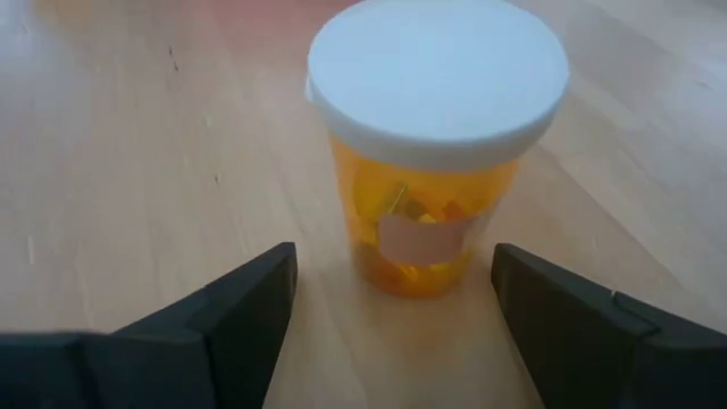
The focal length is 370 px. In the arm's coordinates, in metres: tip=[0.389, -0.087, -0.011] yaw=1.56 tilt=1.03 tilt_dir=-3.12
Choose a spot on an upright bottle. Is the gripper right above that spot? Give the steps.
Upright bottle: pixel (435, 135)
Spot straight below the gripper: (397, 266)
Offset right in the picture ≈ 0.004 m
Offset up in the picture ≈ -0.012 m, after correcting for the viewing angle (in raw pixels, the point is above the landing spot)
Picture right, in the arm's axes = (cos(yaw), sin(yaw)) = (cos(1.56), sin(1.56)) = (0.011, 1.000)
Picture up, in the arm's axes = (-sin(yaw), cos(yaw)) = (-1.000, 0.011)
Move = offset right × picture right + offset up × picture up = 0.004 × (0.011, 1.000) + (-0.012) × (-1.000, 0.011) = (0.012, 0.004) m
Target = tip + move = (0.389, -0.087) + (0.012, 0.004) = (0.401, -0.083) m
Distance to move = √(0.012² + 0.004²) = 0.013 m
Lined up (within 0.02 m)? 0.013 < 0.02, so yes
